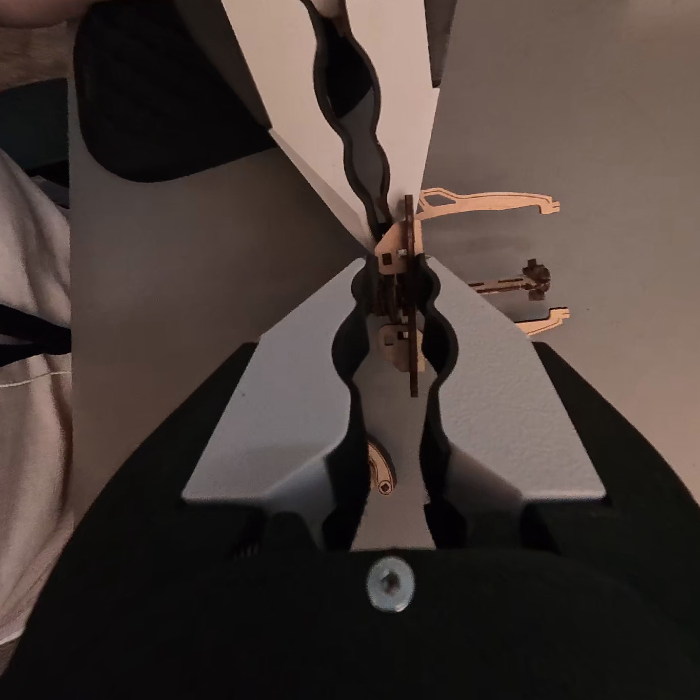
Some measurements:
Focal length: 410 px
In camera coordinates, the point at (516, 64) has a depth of 187 mm.
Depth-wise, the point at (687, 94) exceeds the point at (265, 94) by 31 mm.
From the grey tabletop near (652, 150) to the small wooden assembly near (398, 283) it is 144 mm.
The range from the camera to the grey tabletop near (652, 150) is 169 mm.
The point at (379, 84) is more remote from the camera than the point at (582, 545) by 69 mm.
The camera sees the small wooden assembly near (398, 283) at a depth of 153 mm.
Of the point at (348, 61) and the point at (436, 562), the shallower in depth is the point at (436, 562).
